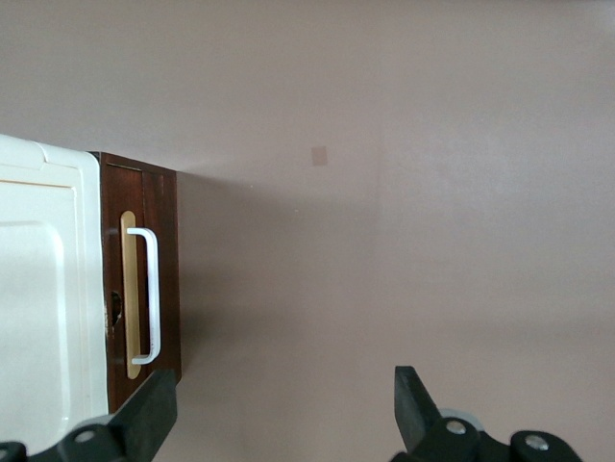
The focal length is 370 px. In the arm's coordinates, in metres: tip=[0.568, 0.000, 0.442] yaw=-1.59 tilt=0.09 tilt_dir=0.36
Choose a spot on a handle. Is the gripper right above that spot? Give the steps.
Handle: at (151, 295)
Spot straight below the gripper: (310, 245)
Offset right in the picture ≈ -0.192 m
Offset up in the picture ≈ -0.044 m
Picture right, in the arm's axes = (cos(yaw), sin(yaw)) = (cos(-1.59), sin(-1.59)) = (-0.019, -1.000)
Picture up, in the arm's axes = (-sin(yaw), cos(yaw)) = (1.000, -0.019)
Move = offset right × picture right + offset up × picture up = -0.192 × (-0.019, -1.000) + (-0.044) × (1.000, -0.019) = (-0.040, 0.193) m
Target = tip + move = (0.568, 0.000) + (-0.040, 0.193) = (0.528, 0.193) m
Length of the move = √((-0.040)² + 0.193²) = 0.197 m
Lined up (within 0.02 m)? 0.197 ≥ 0.02, so no
